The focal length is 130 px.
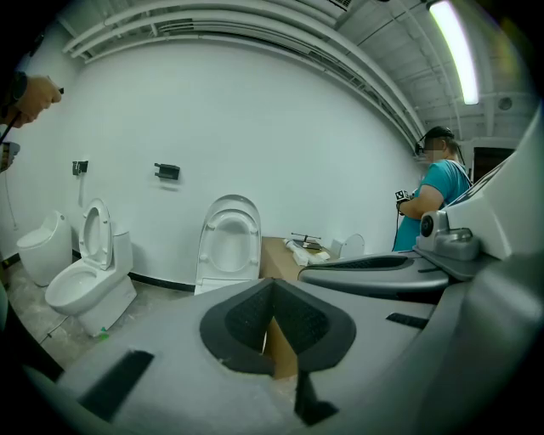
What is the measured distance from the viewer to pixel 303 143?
1055 millimetres

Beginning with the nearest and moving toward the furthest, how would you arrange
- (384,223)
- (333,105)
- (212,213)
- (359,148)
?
(212,213)
(333,105)
(359,148)
(384,223)

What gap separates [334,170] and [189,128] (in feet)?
4.46

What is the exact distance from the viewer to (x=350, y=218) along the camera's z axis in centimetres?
134.1

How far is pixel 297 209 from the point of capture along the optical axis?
1147 mm

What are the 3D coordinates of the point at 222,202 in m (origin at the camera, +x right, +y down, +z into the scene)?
(-0.307, -0.079, 0.760)

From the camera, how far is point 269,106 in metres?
0.92

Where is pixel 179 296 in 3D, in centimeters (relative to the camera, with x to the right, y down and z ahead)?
(-87.3, 77.3, 94.2)

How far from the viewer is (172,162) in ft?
2.68

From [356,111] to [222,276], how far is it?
7.097 ft

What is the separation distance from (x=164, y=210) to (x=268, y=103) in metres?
1.25

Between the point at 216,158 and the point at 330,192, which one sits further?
the point at 330,192

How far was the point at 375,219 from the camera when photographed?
4.908ft

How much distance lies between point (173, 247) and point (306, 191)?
1.27 metres

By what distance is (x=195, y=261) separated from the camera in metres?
1.00

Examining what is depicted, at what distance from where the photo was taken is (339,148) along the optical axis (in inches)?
45.67

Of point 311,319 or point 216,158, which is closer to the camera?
point 311,319

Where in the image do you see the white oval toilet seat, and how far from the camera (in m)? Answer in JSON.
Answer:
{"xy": [229, 238], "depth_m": 0.777}
